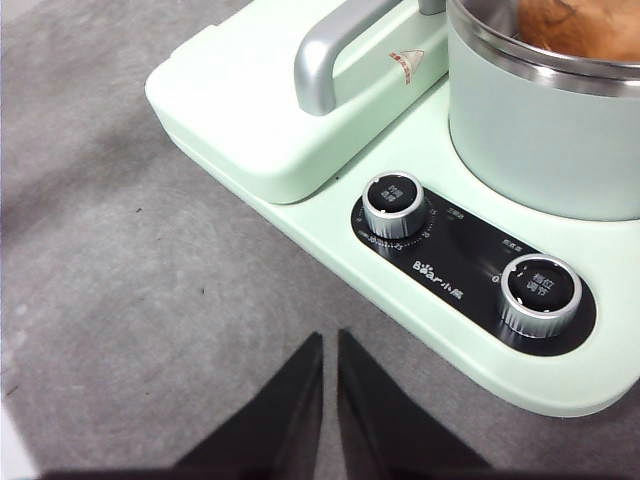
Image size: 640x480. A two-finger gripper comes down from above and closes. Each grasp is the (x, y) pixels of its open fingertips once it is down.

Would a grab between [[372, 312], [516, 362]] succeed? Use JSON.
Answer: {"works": false, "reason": "misses"}

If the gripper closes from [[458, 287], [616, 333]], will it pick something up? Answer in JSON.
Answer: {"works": true}

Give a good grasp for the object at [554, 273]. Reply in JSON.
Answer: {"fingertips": [[476, 279], [600, 324]]}

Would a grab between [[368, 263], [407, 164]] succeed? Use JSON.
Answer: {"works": false, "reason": "blocked"}

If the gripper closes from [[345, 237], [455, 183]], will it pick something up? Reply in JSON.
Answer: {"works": false, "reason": "blocked"}

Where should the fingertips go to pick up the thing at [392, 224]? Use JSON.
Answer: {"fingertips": [[381, 167], [423, 259]]}

